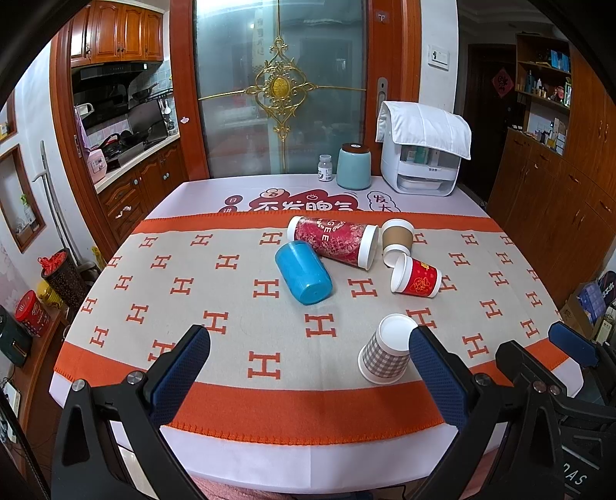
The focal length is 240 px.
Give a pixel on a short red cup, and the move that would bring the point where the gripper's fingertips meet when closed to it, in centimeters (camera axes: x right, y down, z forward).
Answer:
(415,277), offset (18.2, -0.7, 23.4)

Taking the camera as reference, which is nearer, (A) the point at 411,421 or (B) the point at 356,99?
(A) the point at 411,421

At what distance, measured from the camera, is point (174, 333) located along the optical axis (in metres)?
0.345

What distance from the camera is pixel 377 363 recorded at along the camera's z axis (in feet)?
0.878

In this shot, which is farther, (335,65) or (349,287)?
(335,65)

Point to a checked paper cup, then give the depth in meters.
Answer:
[384, 356], 0.253 meters

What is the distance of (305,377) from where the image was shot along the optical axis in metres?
0.299

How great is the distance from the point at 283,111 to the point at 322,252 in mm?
593

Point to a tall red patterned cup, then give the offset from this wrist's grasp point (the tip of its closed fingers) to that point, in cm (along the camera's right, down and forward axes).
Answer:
(332,240), offset (4.8, -7.1, 30.0)

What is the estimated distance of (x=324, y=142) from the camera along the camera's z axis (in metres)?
0.812

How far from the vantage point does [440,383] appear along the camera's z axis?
0.075m

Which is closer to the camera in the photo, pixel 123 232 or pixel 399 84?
pixel 399 84

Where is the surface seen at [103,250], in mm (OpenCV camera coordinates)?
(-1230, -63, 1038)

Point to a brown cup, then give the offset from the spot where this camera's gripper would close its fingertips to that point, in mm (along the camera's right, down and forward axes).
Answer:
(396, 239), offset (176, -78, 310)

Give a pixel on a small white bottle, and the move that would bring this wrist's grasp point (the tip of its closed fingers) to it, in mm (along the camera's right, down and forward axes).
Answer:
[326, 168], offset (66, -347, 626)

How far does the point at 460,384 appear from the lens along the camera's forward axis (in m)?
0.063

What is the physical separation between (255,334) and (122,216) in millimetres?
1522

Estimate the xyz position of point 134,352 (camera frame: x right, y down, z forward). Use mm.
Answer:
(-296, 157, 306)

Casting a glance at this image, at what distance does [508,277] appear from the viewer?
42.5cm

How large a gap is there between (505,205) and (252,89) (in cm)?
227.8

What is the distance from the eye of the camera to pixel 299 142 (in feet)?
2.663

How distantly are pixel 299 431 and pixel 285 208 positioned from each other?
541 mm

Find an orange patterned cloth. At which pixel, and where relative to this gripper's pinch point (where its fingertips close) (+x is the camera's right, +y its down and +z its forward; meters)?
[192,308], offset (-0.205, 0.051, 0.256)
